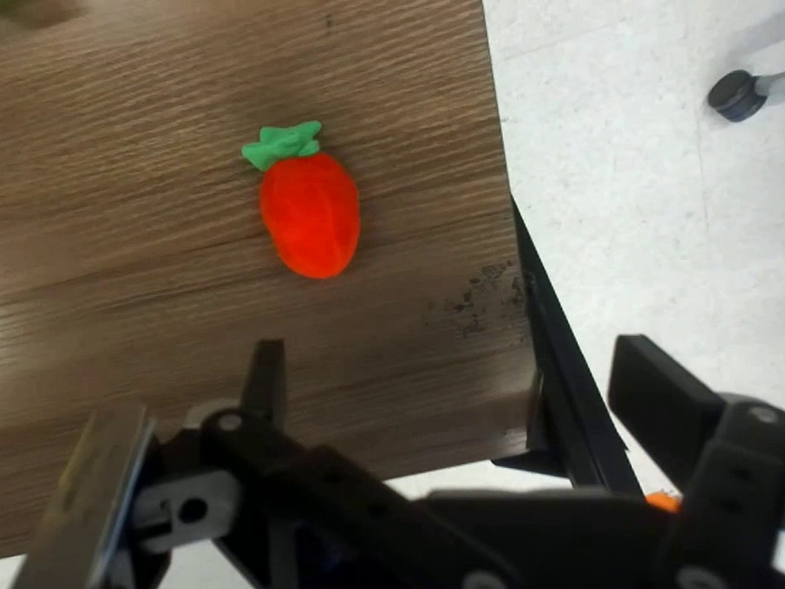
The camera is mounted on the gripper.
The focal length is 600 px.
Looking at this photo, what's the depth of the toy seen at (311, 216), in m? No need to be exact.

around 0.27m

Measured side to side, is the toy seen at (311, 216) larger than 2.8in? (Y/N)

N

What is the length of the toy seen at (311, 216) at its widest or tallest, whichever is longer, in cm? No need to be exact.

around 7cm

